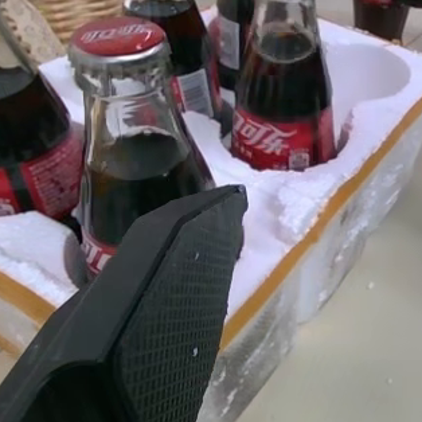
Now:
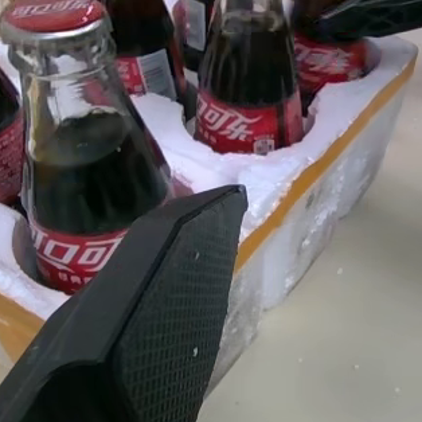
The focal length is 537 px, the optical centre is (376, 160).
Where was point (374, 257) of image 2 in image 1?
[404, 271]
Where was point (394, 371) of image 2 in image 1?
out of view
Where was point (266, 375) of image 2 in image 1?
[302, 388]
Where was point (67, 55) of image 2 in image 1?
[130, 78]
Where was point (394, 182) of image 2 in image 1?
out of view
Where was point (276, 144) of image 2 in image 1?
[310, 158]
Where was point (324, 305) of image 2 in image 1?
[357, 319]
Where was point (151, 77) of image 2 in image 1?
[190, 96]
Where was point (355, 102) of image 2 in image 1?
[387, 119]
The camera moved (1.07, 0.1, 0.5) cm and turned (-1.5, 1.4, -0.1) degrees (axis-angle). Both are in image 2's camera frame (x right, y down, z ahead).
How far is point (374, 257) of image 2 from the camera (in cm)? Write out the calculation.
Match in image 1: (404, 271)
Lens distortion: small
Corrected for the turn = (404, 271) rotated by (1.5, -1.4, 0.1) degrees = (391, 256)
Shift in x = 391 - 374 = 17 px
Pixels from centre = 391 - 376 = 15 px
Depth = (focal length * move right - pixels from centre * move ahead) / shift = (537 * 1.07 - 15 * 0.5) / 17 = (574.59 - 7.5) / 17 = 567.09 / 17 = 33.4 cm
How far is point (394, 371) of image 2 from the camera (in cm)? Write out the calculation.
Match in image 1: out of view, so can't triangulate
Depth by eye: about 28.3 cm
